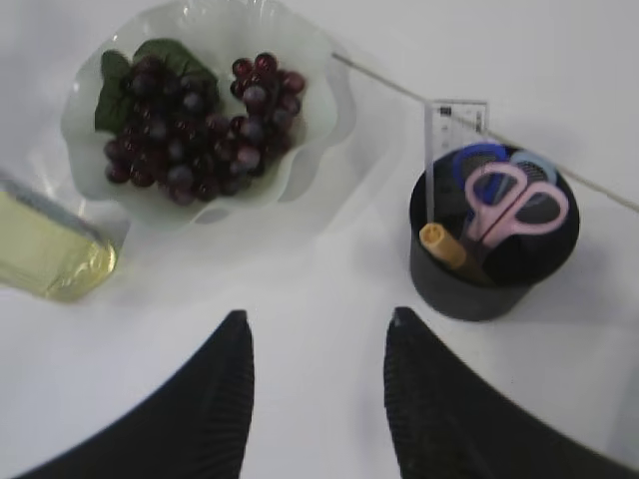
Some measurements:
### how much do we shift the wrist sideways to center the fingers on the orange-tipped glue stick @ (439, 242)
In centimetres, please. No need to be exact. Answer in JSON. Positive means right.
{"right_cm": 6}

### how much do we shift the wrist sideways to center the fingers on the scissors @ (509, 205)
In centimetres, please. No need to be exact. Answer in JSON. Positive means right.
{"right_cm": 10}

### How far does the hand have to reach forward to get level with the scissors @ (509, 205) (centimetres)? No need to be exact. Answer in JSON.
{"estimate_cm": 13}

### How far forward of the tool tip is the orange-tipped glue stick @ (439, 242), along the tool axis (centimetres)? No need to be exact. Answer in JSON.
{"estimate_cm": 10}

